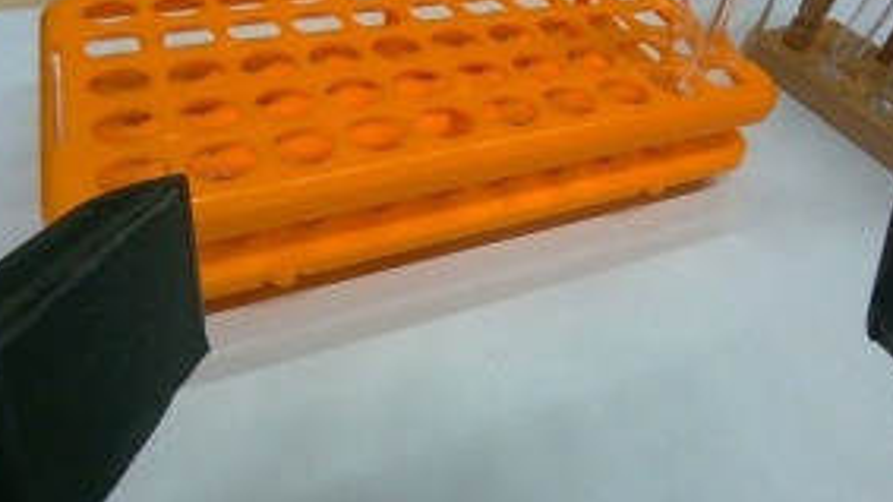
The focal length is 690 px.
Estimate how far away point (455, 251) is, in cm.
23.9
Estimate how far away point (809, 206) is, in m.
0.282
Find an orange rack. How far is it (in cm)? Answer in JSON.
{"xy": [399, 108], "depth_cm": 21.6}
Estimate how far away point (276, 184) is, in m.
0.186
